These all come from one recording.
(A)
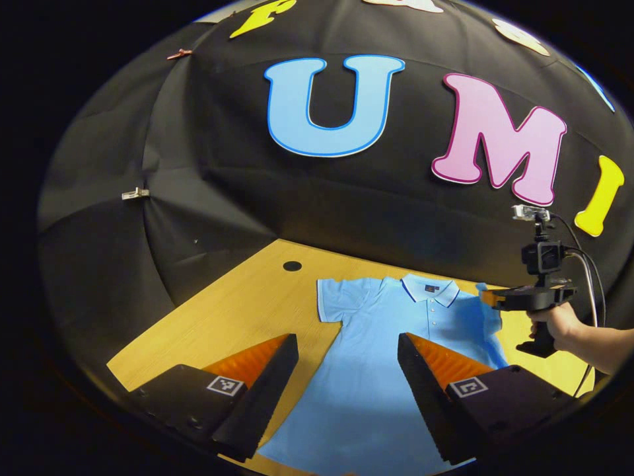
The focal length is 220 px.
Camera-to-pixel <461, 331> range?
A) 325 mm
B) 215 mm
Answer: A) 325 mm
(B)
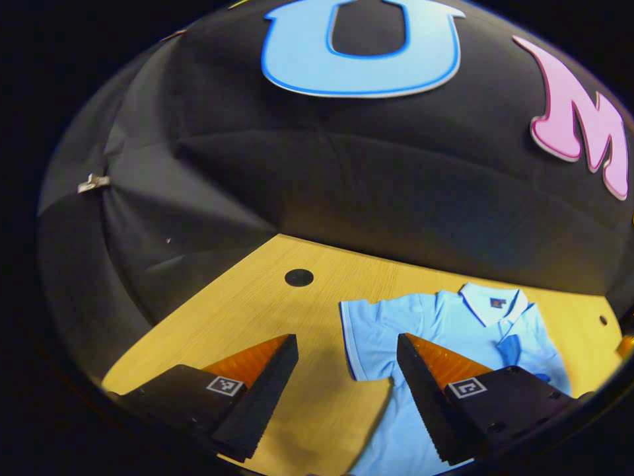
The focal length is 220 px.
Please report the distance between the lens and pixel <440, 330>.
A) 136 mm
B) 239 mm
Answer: B) 239 mm
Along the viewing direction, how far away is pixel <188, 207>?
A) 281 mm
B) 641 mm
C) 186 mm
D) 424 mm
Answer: D) 424 mm
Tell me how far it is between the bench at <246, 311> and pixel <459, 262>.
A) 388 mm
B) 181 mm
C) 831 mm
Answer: A) 388 mm
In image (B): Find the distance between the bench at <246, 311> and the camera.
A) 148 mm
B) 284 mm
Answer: B) 284 mm
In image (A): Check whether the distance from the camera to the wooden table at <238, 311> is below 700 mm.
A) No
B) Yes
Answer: B) Yes
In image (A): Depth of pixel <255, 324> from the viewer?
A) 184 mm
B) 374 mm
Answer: B) 374 mm
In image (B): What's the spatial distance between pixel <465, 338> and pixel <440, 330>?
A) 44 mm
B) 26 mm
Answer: A) 44 mm
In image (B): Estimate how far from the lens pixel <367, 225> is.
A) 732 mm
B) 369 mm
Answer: B) 369 mm
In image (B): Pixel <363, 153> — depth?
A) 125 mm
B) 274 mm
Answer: B) 274 mm
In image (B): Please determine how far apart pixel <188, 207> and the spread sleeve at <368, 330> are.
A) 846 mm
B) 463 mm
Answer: B) 463 mm
